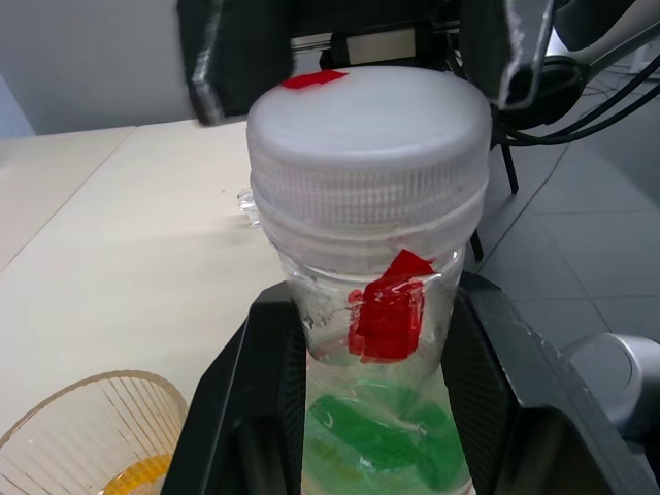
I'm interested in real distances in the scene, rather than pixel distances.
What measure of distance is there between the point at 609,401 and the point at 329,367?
12.46 inches

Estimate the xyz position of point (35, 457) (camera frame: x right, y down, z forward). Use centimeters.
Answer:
(-10.3, 7.6, 14.6)

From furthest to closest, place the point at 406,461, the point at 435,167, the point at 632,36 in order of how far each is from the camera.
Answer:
the point at 632,36, the point at 406,461, the point at 435,167

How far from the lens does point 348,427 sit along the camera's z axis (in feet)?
0.304

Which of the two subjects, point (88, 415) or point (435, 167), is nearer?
point (435, 167)

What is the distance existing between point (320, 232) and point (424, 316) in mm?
24

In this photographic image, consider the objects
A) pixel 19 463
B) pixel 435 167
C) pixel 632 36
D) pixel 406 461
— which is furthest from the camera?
pixel 632 36

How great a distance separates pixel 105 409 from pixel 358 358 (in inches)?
5.41

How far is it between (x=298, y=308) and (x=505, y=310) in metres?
0.036

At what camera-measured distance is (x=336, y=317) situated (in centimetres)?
6.9

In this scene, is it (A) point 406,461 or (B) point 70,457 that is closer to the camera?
(A) point 406,461

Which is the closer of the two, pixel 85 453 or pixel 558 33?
pixel 85 453

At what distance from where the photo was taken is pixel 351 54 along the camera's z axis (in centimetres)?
11.3

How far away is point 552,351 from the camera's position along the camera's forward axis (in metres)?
0.061

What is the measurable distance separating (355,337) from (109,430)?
14.7cm

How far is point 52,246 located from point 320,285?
16.79 inches

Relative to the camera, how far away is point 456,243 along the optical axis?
0.061 m

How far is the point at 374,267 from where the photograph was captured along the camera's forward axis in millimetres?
60

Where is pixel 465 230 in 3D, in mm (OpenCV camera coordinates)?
(21, -2, 61)

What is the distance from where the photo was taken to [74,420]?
0.516 ft

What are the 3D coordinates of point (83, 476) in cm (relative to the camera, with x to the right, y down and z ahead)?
(-9.5, 9.2, 16.0)

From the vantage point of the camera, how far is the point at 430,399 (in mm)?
88

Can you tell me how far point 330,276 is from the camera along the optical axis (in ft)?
0.209
